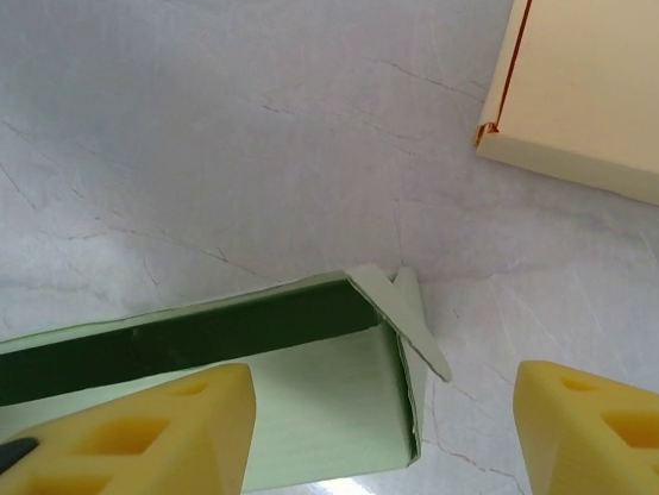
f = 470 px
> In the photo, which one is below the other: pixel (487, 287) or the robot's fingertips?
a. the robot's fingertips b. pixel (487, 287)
a. the robot's fingertips
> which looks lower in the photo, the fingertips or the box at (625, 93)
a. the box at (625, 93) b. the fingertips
b. the fingertips
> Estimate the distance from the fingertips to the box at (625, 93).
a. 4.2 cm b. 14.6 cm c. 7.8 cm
b. 14.6 cm
